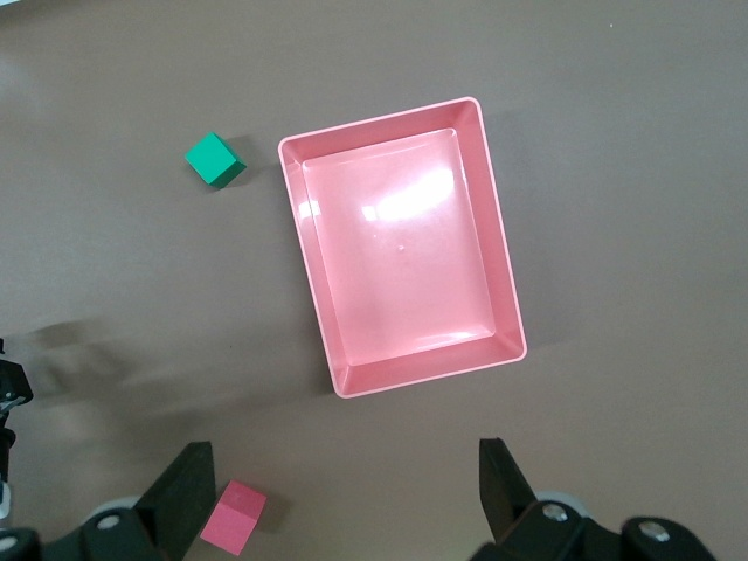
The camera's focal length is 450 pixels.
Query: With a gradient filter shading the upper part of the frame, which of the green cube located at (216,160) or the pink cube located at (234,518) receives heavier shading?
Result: the green cube
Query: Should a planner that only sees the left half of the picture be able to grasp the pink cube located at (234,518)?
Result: yes
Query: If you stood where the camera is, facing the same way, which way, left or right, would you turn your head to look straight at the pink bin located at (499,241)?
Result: right
